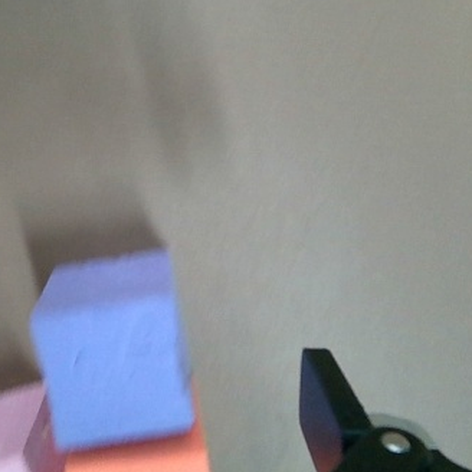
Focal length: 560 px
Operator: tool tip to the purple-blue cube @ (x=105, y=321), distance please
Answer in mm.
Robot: 56 mm
